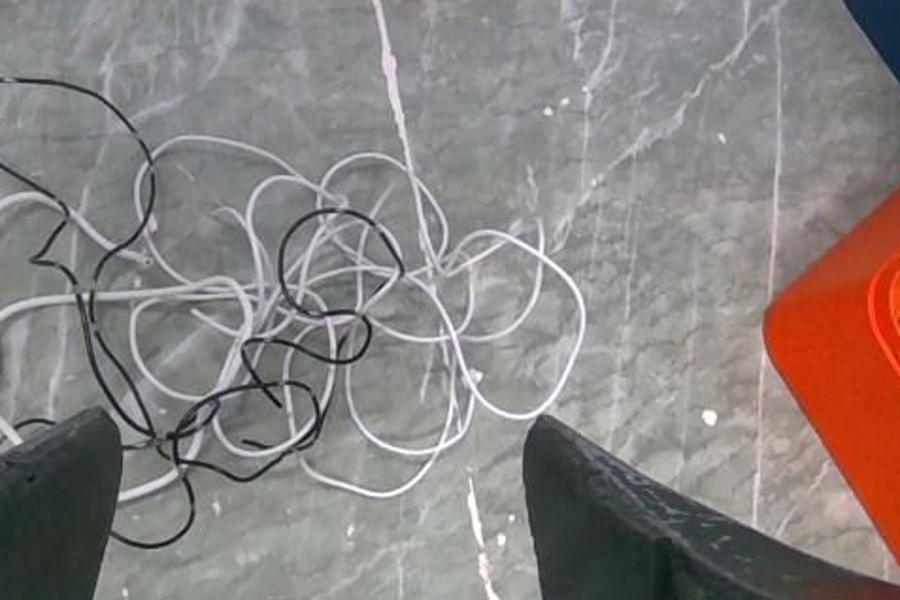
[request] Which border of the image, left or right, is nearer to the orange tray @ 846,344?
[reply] right
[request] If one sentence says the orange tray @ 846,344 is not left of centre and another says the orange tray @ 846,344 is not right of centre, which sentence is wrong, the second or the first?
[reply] the second
